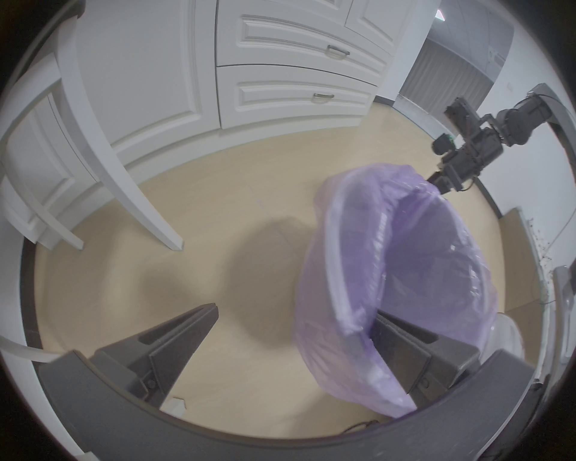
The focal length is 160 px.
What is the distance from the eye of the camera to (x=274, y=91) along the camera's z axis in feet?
1.247

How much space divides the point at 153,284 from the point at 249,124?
52.8 cm

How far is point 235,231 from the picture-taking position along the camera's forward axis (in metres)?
0.348

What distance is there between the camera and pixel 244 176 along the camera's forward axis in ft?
1.416

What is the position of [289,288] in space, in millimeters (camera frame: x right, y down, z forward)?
(4, 116, 306)

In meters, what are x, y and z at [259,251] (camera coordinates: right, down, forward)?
(-0.060, 0.045, 0.334)

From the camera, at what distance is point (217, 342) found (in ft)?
0.767

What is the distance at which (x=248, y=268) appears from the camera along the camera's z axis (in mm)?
313

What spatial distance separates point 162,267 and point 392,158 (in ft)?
3.338

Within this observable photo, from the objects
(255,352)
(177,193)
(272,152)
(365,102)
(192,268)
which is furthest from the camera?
(365,102)

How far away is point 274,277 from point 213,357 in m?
0.197

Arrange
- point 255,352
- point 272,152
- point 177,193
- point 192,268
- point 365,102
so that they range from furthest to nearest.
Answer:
point 365,102
point 272,152
point 177,193
point 192,268
point 255,352

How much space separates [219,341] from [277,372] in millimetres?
121

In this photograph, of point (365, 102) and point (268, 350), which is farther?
point (365, 102)

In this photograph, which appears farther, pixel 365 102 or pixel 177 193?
pixel 365 102

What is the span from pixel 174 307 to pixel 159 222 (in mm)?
169

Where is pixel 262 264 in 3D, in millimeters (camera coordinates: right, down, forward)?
(-52, 70, 322)

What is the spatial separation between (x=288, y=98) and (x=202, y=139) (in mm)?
315

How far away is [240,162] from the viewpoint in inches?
18.08

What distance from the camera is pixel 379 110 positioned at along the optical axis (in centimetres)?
121.0

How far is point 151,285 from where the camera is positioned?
256 millimetres

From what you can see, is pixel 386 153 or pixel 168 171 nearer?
pixel 168 171

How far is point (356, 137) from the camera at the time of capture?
0.696 meters
